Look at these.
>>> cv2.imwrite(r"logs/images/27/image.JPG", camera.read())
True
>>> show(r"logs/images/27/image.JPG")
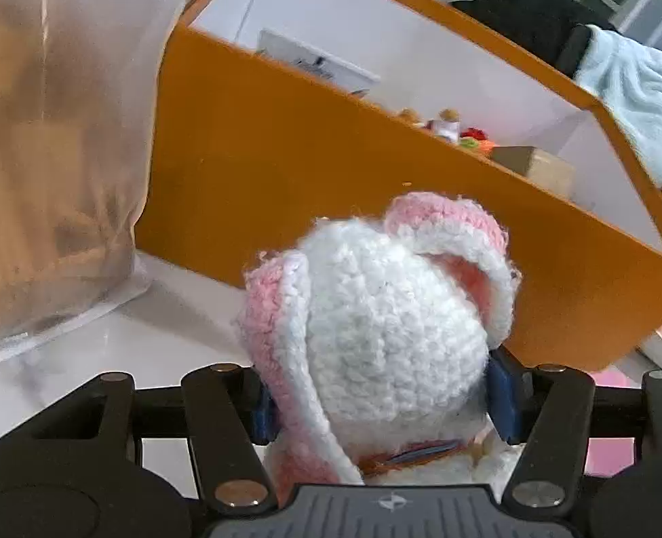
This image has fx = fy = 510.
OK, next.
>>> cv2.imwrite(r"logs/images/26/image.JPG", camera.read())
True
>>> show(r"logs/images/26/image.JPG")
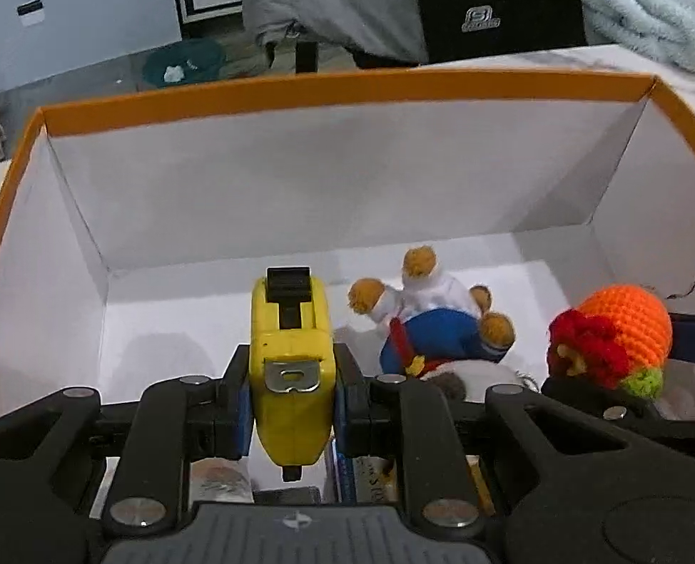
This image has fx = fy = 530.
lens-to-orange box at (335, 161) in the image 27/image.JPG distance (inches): 7.3
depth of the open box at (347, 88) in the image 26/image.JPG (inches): 8.1
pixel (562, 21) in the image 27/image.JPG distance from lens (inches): 29.5
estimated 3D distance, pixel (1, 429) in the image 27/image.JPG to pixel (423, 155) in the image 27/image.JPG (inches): 7.6
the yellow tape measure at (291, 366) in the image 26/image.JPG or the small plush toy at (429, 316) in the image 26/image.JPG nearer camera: yellow tape measure
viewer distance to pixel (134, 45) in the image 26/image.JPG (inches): 60.7
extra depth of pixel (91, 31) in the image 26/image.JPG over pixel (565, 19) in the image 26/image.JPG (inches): 35.8
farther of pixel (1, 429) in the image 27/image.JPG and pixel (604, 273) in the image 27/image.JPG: pixel (604, 273) in the image 27/image.JPG
